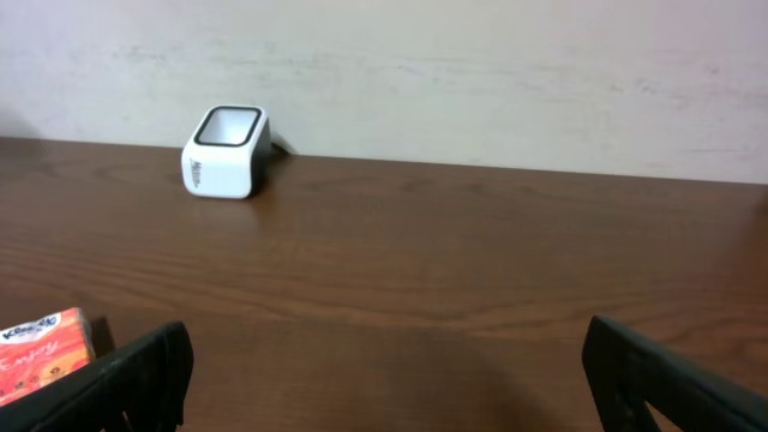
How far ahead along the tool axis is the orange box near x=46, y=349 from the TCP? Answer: roughly 12.0 centimeters
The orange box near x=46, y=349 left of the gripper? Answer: yep
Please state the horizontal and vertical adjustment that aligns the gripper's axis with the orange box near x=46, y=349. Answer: 22.0 centimeters left, 11.5 centimeters down
